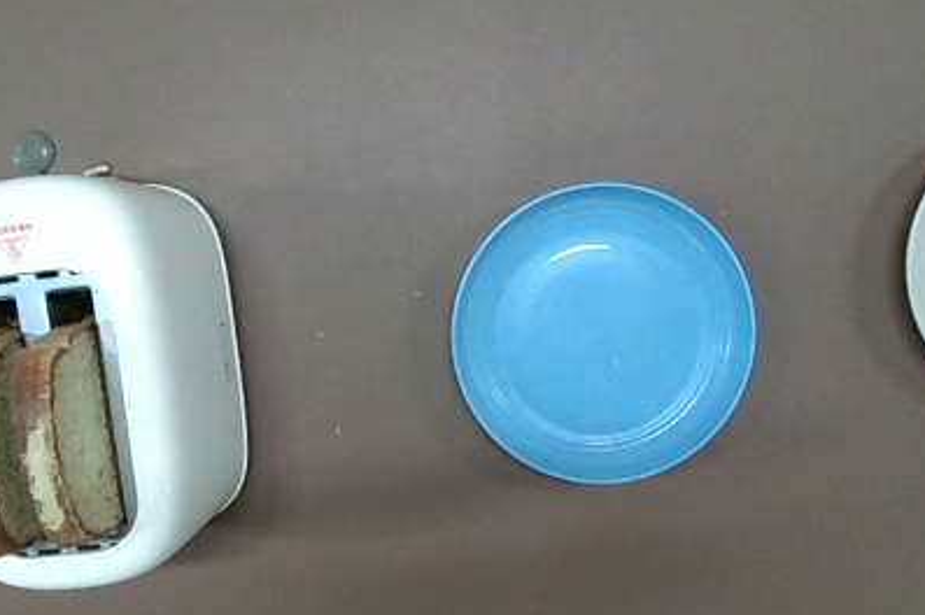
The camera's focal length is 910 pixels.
the blue plate width = 19.7 centimeters
proximity winner the blue plate vs the white toaster = the white toaster
